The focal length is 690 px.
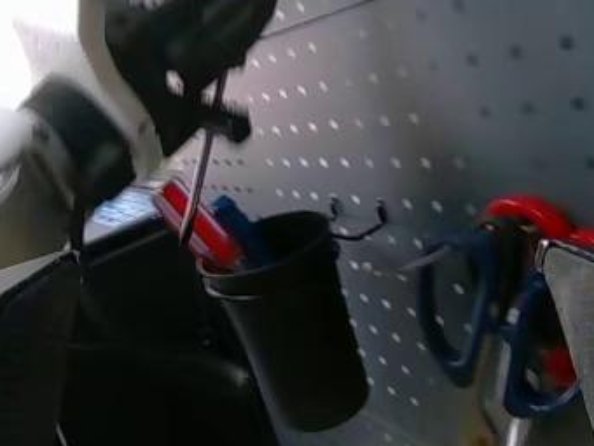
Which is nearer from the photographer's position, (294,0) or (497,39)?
(497,39)

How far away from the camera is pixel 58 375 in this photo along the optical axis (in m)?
0.09

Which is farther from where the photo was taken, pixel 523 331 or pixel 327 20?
pixel 327 20

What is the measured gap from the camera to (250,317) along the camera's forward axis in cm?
38.3

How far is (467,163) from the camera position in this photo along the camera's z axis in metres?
0.33

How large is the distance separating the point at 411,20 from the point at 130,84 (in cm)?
14.0

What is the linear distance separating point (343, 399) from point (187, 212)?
14.1 centimetres

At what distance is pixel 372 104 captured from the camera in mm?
376

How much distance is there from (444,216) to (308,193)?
0.13 meters

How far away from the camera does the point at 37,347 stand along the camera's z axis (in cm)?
8.4

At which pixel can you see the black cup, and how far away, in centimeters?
[292, 317], 37.9 centimeters

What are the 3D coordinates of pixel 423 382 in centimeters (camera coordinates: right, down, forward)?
(7.9, 10.0, 44.2)

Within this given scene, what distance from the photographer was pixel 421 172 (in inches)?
14.32

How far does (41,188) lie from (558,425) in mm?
269

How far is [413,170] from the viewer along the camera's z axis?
369mm

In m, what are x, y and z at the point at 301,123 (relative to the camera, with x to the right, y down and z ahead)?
(0.003, -0.065, 0.447)

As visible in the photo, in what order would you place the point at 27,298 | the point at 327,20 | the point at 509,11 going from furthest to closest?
the point at 327,20, the point at 509,11, the point at 27,298

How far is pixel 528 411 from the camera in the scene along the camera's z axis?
0.33 m
